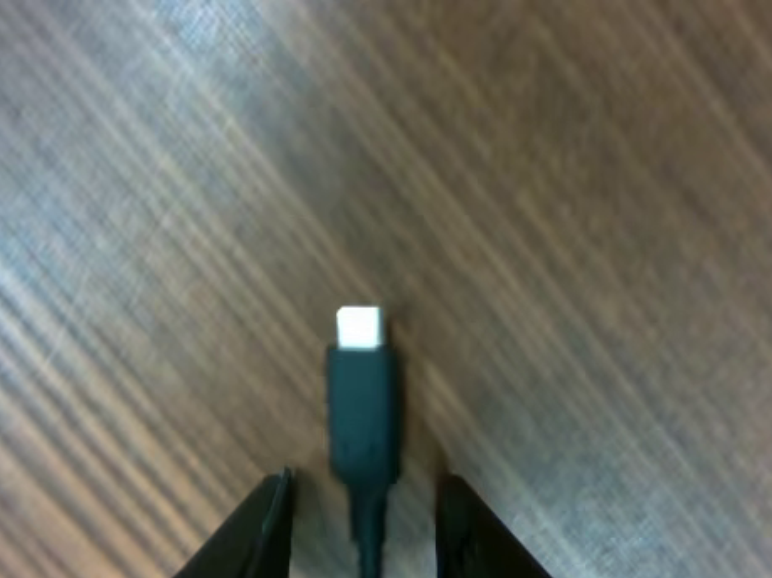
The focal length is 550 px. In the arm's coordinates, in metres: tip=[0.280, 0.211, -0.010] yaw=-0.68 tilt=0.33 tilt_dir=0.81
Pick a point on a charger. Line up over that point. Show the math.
Charger: at (360, 395)
Where the gripper would land: (363, 501)
Gap right in the picture ≈ 0.000 m
Gap up in the picture ≈ 0.019 m
Picture right, in the arm's axes = (cos(yaw), sin(yaw)) = (cos(-0.68), sin(-0.68)) = (0.778, -0.629)
Picture up, in the arm's axes = (-sin(yaw), cos(yaw)) = (0.629, 0.778)
Move = gap right · picture right + gap up · picture up = 0.000 · (0.778, -0.629) + 0.019 · (0.629, 0.778) = (0.012, 0.015) m
New position = tip + move = (0.280, 0.211) + (0.012, 0.015) = (0.292, 0.226) m
Distance to move = √(0.012² + 0.015²) = 0.019 m
Already lined up (within 0.02 m)? 0.019 < 0.02, so yes
